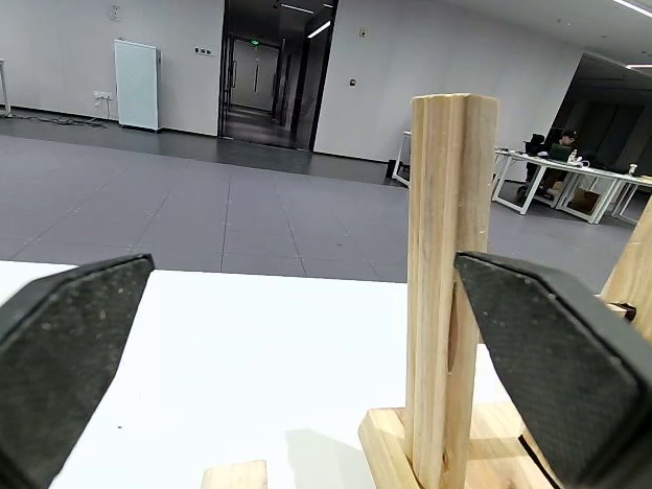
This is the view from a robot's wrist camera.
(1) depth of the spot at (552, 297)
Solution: 60 millimetres
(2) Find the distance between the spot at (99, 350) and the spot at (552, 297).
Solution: 96 millimetres
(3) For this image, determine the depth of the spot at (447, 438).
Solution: 165 millimetres
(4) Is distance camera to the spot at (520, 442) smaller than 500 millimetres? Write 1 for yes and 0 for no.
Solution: 1
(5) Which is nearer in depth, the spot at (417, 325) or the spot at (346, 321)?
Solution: The spot at (417, 325)
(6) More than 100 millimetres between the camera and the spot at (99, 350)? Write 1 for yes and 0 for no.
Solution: 0
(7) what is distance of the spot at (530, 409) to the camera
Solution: 65 millimetres
